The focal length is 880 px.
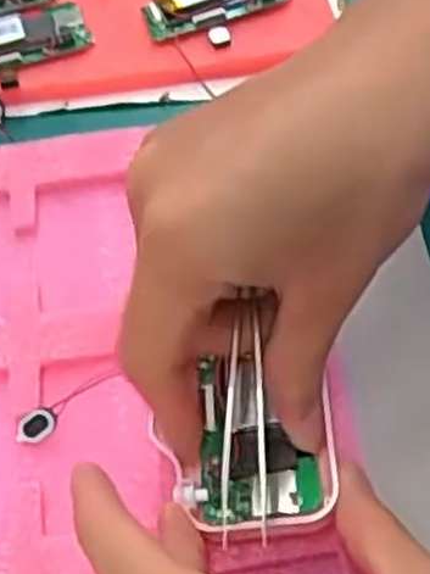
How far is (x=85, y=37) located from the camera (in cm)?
43.4

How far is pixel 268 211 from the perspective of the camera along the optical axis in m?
0.24

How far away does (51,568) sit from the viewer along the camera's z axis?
0.948ft

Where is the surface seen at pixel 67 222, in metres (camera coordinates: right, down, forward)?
(-0.062, -0.027, 0.375)

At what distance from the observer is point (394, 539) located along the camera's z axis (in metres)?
0.26

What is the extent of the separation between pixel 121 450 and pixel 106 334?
1.74 inches

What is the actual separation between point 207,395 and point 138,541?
0.09 metres

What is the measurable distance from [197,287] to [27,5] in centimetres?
26.1

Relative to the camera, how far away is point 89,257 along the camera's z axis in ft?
1.19

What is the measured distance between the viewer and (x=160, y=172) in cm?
24.9

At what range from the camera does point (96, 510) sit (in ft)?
0.79

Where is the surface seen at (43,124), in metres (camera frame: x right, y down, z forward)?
(-0.082, -0.078, 0.429)

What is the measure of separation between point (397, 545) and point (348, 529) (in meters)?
0.02

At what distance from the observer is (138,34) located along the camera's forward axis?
434mm

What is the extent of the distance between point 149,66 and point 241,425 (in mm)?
202

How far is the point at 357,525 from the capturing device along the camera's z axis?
0.26 metres

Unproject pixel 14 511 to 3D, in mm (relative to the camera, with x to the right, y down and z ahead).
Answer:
(-67, 75, 302)

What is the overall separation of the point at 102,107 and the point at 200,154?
188 mm
